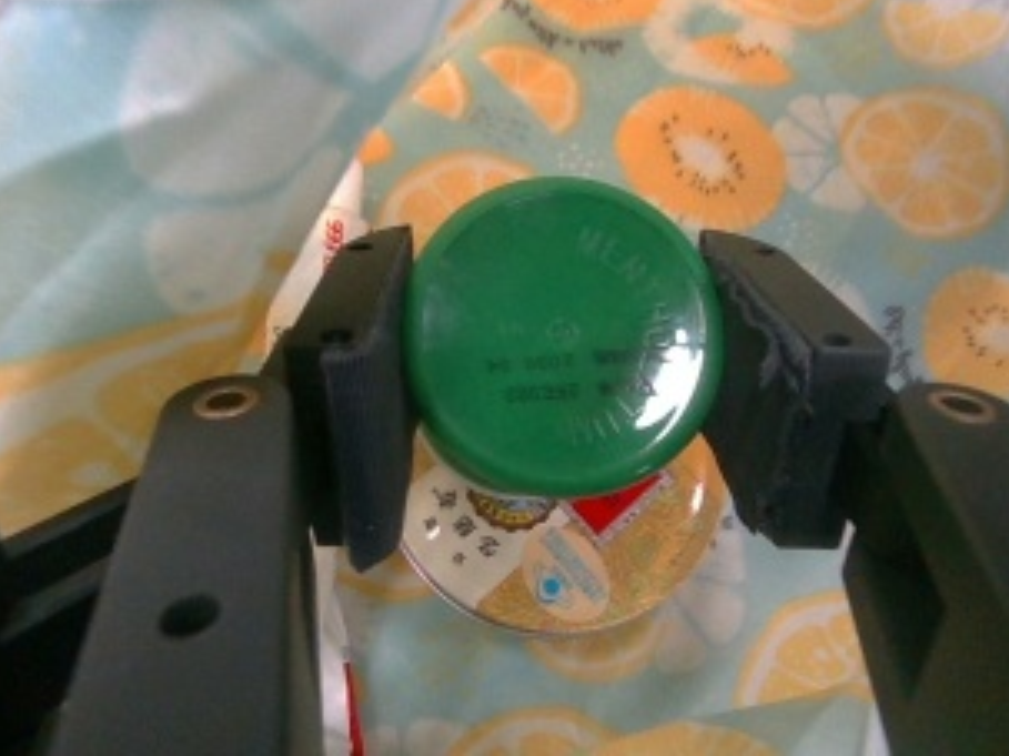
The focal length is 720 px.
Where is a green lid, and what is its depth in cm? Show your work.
Pixel: (561, 338)
Edge pixels: (564, 178), (564, 494)
Span in pixels = 494 - 178 = 316 px
Real span ≈ 4.4 cm
Distance = focal length · real span / span in pixels = 720 · 4.4 / 316 = 10.0 cm
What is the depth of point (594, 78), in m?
0.21
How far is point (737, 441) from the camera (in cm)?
9.7
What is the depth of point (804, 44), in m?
0.21
